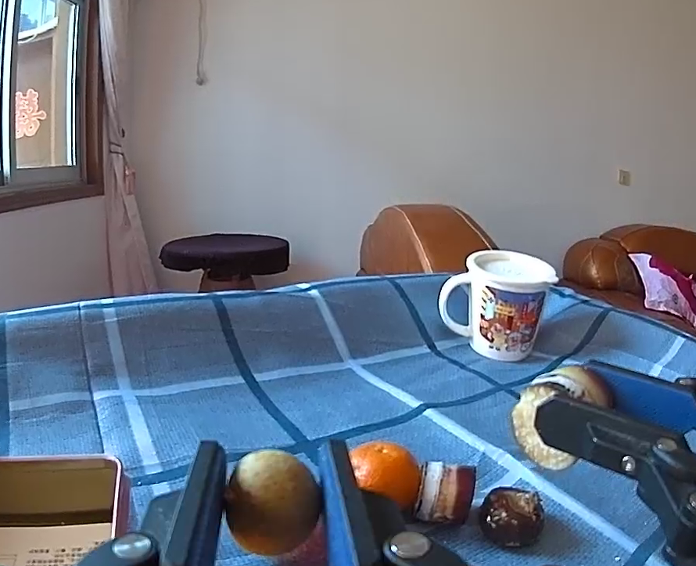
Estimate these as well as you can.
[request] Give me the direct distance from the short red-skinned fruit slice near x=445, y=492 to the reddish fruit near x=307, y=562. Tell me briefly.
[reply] About 0.087m apart.
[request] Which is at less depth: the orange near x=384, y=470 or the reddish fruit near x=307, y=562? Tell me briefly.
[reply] The reddish fruit, by the look of it.
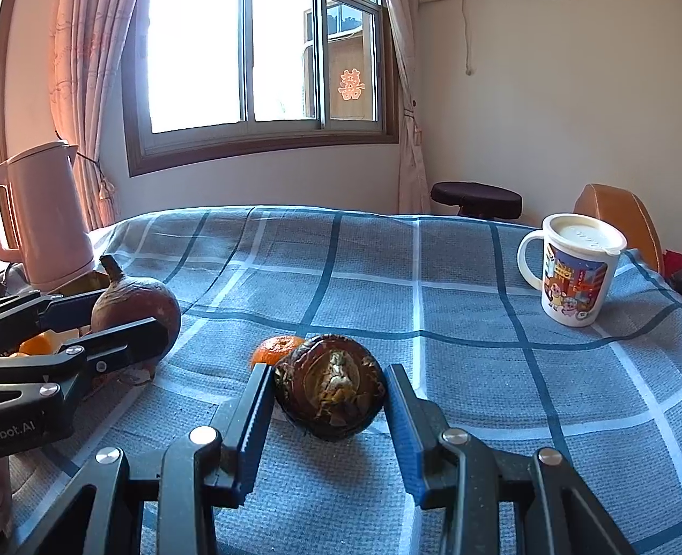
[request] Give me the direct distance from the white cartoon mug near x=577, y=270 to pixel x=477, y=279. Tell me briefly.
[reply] About 0.128m apart.
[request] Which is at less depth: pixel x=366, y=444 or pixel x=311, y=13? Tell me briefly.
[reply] Pixel x=366, y=444, by the look of it.
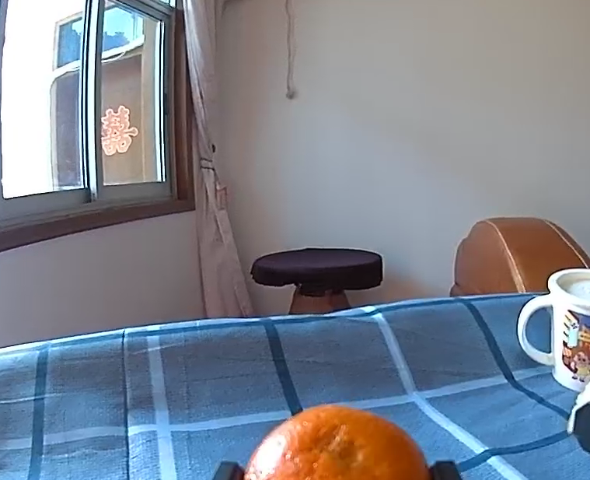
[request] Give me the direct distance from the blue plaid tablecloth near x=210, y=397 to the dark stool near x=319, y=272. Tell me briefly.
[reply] About 1.676m apart.
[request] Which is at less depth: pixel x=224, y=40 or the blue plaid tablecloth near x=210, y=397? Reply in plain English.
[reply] The blue plaid tablecloth near x=210, y=397, by the look of it.
